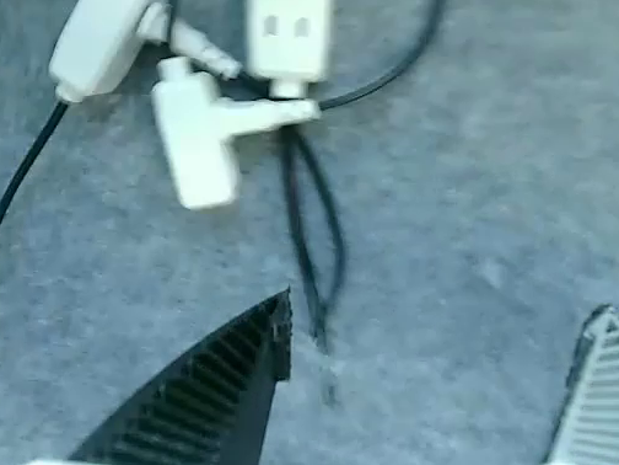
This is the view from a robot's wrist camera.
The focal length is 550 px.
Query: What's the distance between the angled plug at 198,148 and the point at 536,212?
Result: 14.3 cm
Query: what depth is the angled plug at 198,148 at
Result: 21.3 cm
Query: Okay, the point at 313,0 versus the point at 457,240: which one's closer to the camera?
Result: the point at 313,0
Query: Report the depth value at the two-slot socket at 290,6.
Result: 21.1 cm
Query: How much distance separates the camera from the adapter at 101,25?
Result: 21.5 cm
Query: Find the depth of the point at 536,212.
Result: 23.7 cm
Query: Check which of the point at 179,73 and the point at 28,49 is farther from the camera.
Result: the point at 28,49
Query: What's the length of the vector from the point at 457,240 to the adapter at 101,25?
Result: 16.9 cm
